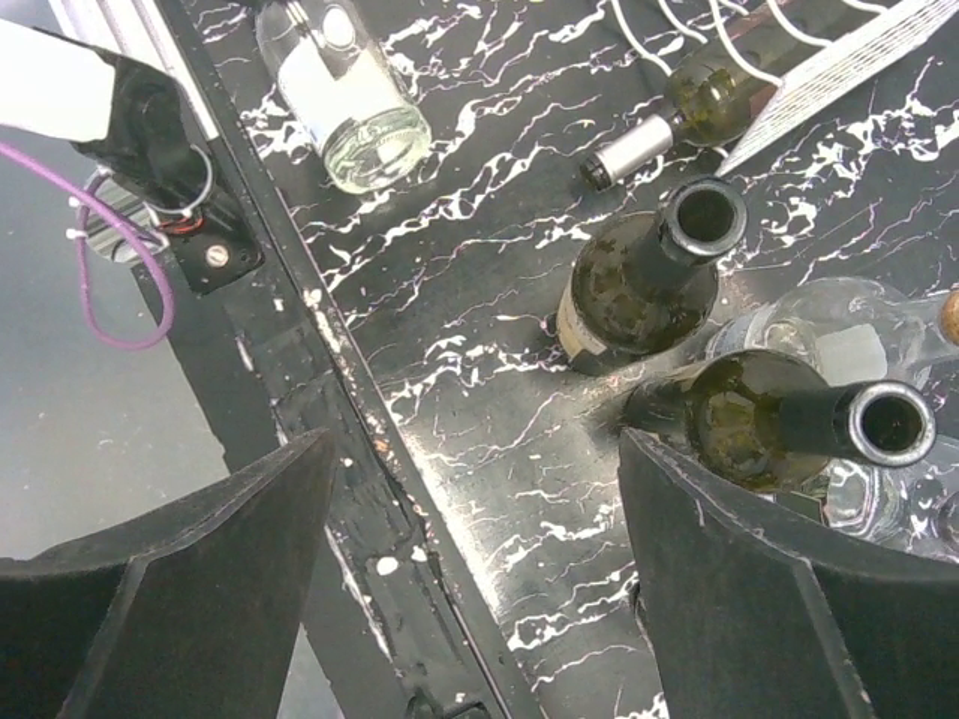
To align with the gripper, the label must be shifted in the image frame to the left.
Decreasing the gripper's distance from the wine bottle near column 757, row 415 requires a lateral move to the right.
